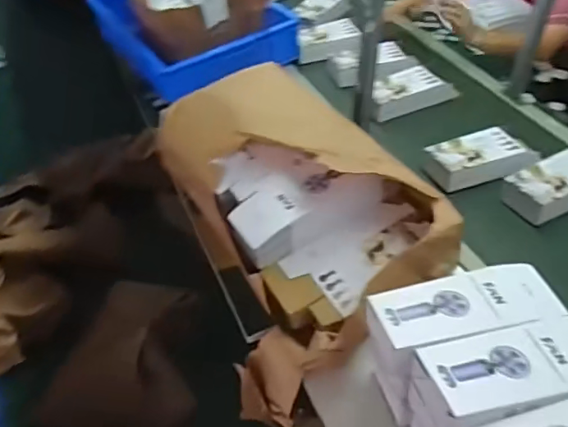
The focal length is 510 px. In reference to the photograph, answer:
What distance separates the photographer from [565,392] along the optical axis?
1.898 feet

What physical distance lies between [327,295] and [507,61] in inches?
31.81

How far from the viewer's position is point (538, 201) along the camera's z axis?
911 millimetres

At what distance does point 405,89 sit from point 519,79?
24.9 cm

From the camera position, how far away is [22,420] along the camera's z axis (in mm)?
1387

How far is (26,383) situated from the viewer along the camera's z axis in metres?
1.445

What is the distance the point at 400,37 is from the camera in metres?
1.403

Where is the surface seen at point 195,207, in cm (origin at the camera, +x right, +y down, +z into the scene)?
(-17.5, -1.2, 101.5)

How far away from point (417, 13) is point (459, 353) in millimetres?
1054

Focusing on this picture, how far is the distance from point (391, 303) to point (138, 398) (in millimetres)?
976

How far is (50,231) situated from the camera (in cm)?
164.4

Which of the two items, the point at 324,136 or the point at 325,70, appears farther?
the point at 325,70

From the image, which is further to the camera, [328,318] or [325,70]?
[325,70]

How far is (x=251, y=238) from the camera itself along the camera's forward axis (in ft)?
2.665

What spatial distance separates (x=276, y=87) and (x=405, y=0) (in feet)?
2.092

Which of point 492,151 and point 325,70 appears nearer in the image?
point 492,151

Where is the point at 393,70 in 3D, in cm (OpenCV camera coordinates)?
(26.2, -34.2, 122.5)

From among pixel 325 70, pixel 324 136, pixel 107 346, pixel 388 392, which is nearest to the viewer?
pixel 388 392

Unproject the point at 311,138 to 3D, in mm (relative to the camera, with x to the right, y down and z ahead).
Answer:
(51, -139, 947)

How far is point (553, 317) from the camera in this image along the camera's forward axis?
2.141 ft

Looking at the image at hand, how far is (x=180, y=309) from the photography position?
1.382 meters

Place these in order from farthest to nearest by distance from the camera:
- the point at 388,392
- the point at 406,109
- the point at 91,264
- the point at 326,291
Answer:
1. the point at 91,264
2. the point at 406,109
3. the point at 326,291
4. the point at 388,392

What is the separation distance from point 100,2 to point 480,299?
128.3cm
